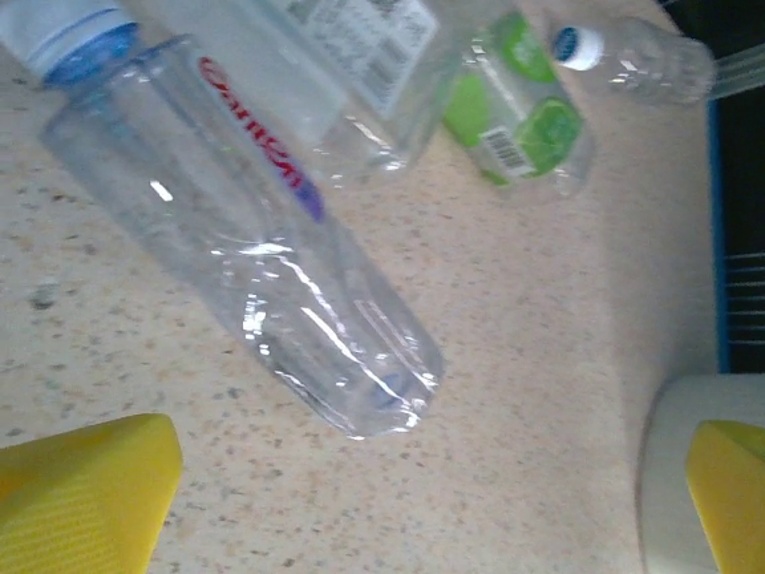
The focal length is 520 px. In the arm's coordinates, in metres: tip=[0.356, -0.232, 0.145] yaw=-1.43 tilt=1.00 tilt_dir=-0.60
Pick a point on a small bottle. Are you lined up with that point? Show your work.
Small bottle: at (630, 56)
Going straight down, the gripper lands at: (165, 399)
Error right in the picture ≈ 0.292 m
Error up in the picture ≈ 0.241 m
Picture right, in the arm's axes = (cos(yaw), sin(yaw)) = (cos(-1.43), sin(-1.43)) = (0.140, -0.990)
Picture up, in the arm's axes = (-sin(yaw), cos(yaw)) = (0.990, 0.140)
Move = error right × picture right + error up × picture up = 0.292 × (0.140, -0.990) + 0.241 × (0.990, 0.140) = (0.279, -0.255) m
Goal = tip + move = (0.356, -0.232) + (0.279, -0.255) = (0.635, -0.487) m
Distance to move = √(0.279² + (-0.255)²) = 0.378 m
Lined up (within 0.02 m)? 0.378 ≥ 0.02, so no
